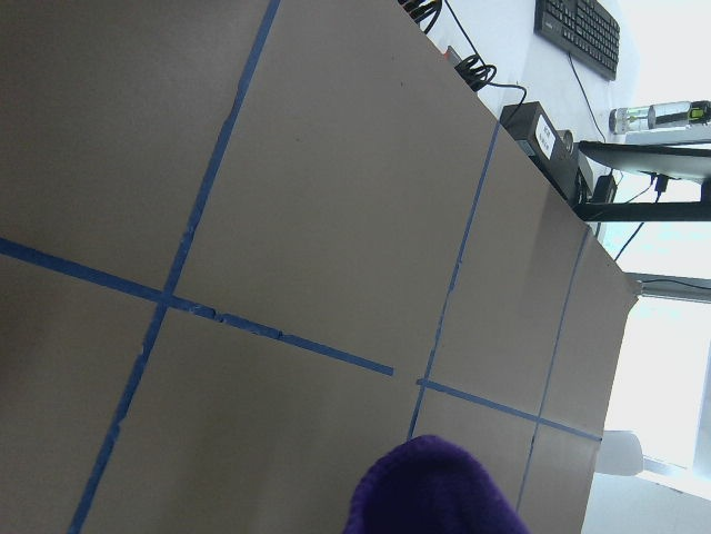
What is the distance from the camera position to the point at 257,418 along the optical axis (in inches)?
19.81

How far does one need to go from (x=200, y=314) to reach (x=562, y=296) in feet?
2.565

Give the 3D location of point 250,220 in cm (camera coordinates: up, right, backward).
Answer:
(4.5, -9.7, -47.7)

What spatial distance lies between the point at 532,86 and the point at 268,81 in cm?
74.1

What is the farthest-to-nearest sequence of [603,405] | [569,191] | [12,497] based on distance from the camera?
1. [603,405]
2. [569,191]
3. [12,497]

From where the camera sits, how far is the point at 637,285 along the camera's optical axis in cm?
135.6

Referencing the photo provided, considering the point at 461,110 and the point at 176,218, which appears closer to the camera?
the point at 176,218

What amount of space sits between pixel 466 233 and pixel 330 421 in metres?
0.333

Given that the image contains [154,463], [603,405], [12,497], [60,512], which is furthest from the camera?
[603,405]

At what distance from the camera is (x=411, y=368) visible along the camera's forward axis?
0.678 m

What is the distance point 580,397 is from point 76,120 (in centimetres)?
110.8

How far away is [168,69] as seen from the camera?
1.338 ft

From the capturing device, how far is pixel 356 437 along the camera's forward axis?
0.610 meters

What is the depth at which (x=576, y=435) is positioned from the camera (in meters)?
1.137

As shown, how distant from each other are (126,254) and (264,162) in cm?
15.2

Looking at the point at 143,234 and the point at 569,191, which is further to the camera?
the point at 569,191

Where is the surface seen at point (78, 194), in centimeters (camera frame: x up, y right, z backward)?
(5.4, -19.9, -36.9)

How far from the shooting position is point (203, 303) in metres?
0.449

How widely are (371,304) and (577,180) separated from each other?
0.757 meters

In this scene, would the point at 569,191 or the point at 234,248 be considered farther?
the point at 569,191

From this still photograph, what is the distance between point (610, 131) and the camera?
137.9cm

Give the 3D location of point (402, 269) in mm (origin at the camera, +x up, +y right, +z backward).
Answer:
(0, 58, -644)

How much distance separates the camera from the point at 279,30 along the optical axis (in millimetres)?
479
